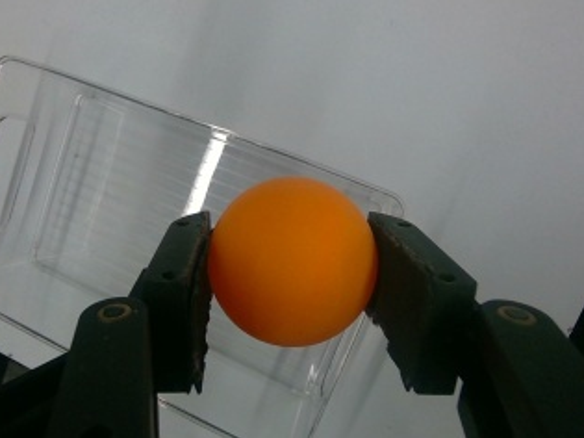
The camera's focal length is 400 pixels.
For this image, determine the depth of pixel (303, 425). about 11.9 inches
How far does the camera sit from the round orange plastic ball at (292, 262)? about 2.9 inches
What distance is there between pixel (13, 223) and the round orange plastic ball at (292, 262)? about 14.1 inches
